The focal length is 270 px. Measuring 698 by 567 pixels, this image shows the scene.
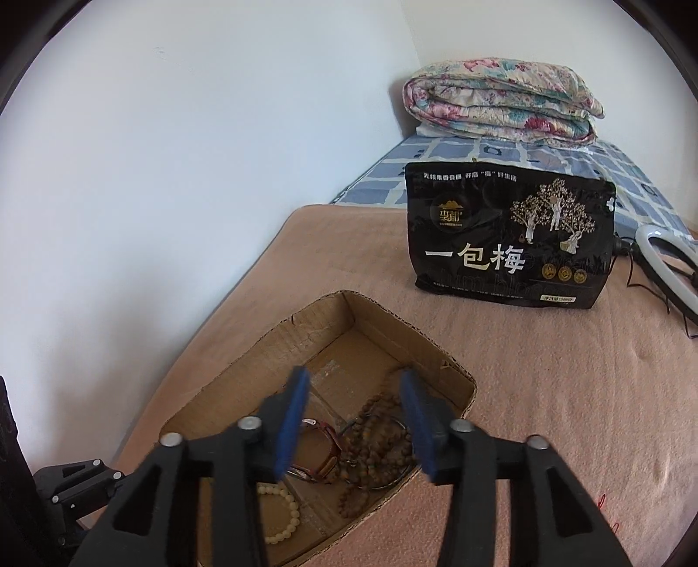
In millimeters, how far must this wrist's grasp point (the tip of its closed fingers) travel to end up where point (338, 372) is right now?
140

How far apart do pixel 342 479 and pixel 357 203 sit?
1.698ft

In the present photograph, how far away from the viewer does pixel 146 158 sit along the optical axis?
0.250m

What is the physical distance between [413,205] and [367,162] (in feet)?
1.811

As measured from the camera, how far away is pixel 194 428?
22.0cm

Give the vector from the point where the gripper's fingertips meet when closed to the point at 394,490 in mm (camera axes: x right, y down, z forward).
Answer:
(25, 78, 4)

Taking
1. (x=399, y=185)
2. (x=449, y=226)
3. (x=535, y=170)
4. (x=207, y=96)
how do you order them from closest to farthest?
1. (x=535, y=170)
2. (x=449, y=226)
3. (x=207, y=96)
4. (x=399, y=185)

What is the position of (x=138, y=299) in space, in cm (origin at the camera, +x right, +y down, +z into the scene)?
(-30.1, -0.4, 29.3)

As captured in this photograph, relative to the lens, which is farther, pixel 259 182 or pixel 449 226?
pixel 259 182

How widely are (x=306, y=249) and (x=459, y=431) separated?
41.1 centimetres

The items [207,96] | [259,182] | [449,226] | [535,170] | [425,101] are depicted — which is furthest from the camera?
[425,101]

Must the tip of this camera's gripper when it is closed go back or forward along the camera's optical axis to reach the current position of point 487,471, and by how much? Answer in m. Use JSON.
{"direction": "back", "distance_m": 0.075}

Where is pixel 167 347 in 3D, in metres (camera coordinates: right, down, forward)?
(-0.287, 0.071, 0.345)

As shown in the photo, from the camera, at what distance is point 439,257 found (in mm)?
278

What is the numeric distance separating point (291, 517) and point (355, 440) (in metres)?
0.093

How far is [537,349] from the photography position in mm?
225

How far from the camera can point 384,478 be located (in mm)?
179

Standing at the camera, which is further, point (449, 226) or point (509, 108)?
point (509, 108)

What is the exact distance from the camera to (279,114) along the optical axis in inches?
16.61

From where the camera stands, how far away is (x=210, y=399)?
0.225m

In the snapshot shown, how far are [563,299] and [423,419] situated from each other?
26.3 centimetres

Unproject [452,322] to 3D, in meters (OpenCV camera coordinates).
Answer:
(0.110, 0.021, 0.280)

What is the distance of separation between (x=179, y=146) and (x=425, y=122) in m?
0.835

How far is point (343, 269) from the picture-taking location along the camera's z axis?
0.383 m

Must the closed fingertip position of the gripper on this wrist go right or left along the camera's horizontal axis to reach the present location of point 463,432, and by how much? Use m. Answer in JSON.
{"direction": "right", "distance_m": 0.034}

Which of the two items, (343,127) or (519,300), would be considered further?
(343,127)

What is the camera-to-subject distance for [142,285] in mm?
295
